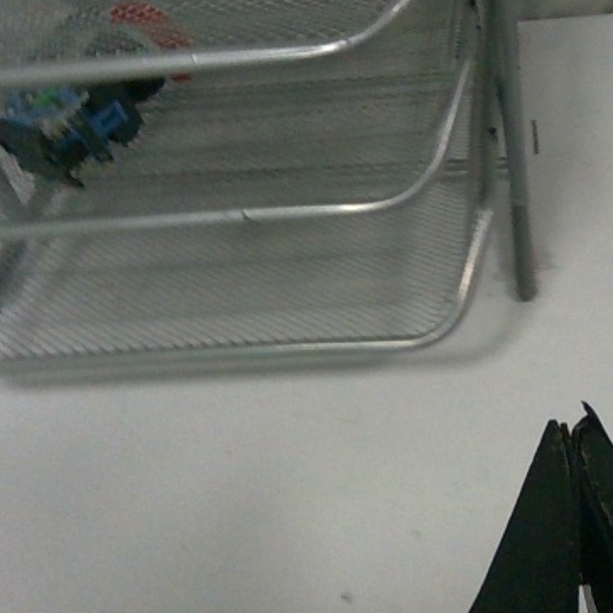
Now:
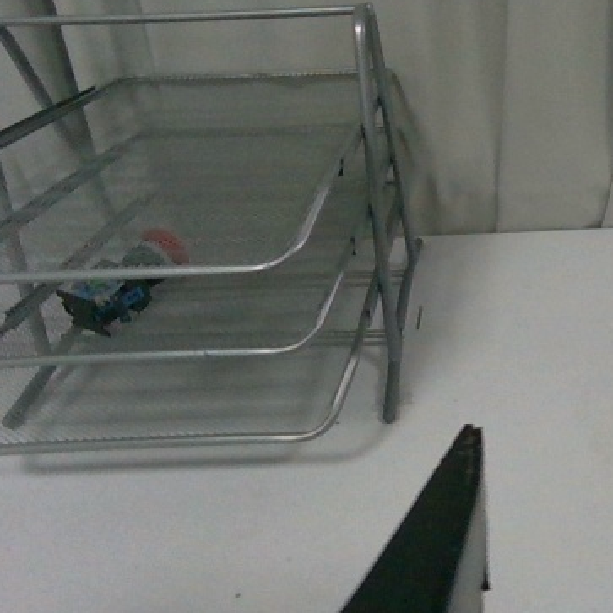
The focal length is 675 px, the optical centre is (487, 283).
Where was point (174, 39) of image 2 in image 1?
out of view
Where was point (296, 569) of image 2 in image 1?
[428, 550]
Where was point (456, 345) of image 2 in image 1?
[600, 177]
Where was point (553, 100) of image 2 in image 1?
out of view
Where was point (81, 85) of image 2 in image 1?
out of view
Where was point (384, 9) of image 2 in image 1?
out of view
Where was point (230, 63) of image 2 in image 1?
out of view
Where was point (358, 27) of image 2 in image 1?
out of view
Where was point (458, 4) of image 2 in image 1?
out of view
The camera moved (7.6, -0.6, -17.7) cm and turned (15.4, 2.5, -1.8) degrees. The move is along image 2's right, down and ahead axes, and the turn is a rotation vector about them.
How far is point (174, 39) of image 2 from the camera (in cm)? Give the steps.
Match in image 1: out of view, so can't triangulate
Estimated depth ≈ 62.6 cm
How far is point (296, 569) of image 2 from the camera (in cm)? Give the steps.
Match in image 1: (428, 550)
Lens distortion: small
With the camera's turn undone = (428, 550) rotated by (-15.4, -2.5, 1.8) degrees = (373, 791)
Shift in y = 791 - 569 = 222 px
Pixels from centre = 791 - 283 = 508 px
Depth = (focal length * move down - pixels from centre * move ahead) / shift = (675 * (-0.6) - 508 * (-17.7)) / 222 = (-405 - (-8991.6)) / 222 = 8586.6 / 222 = 38.7 cm
